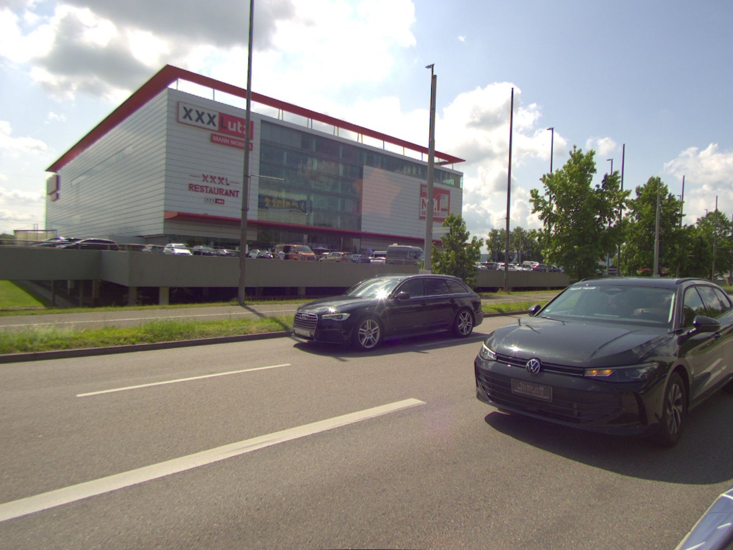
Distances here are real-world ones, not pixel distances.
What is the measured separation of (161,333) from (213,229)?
68343 mm

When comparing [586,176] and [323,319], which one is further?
[586,176]

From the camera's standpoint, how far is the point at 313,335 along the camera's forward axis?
878 centimetres

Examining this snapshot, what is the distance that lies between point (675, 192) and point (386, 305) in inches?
1732

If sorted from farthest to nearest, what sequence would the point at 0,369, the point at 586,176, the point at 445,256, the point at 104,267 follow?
the point at 586,176
the point at 445,256
the point at 104,267
the point at 0,369

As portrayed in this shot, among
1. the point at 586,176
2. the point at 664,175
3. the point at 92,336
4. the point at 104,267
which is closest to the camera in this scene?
the point at 92,336

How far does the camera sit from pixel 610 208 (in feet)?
106

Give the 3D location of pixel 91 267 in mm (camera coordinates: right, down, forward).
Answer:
(-12215, -296, 20377)

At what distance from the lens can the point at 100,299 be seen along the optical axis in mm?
33437

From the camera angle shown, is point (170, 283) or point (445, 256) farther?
point (445, 256)

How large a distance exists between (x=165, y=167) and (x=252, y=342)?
67.5 metres

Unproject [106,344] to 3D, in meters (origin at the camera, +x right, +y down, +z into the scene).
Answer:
(-4.80, 1.24, 8.47)

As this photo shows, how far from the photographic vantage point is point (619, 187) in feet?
110

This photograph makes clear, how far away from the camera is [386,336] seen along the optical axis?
9090 millimetres

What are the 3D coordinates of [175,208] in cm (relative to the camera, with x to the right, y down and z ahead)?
(-2923, -974, 6972)

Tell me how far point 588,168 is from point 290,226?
52764mm

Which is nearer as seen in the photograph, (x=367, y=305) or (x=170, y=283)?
(x=367, y=305)

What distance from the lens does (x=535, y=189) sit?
34.1 m

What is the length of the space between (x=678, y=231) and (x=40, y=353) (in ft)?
165

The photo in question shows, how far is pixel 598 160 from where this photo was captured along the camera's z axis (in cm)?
3338

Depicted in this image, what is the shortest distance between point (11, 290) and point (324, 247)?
153 ft

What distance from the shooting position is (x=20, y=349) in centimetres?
778

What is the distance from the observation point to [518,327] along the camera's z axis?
4915 mm
